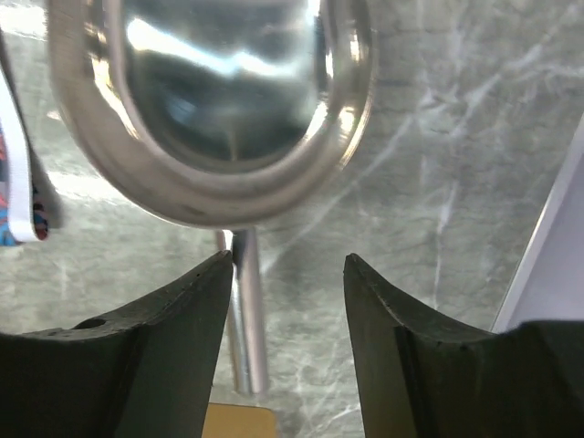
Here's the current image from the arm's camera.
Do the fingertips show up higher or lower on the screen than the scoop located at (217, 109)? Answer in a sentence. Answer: The fingertips are lower in the photo.
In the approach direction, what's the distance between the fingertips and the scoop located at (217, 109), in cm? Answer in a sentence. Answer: The scoop located at (217, 109) lies ahead of the gripper tips, along the gripper axis, by 6.3 cm.
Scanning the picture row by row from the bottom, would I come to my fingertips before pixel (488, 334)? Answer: No.
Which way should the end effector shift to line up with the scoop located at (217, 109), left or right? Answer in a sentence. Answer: To center on the scoop located at (217, 109), the arm must translate left.
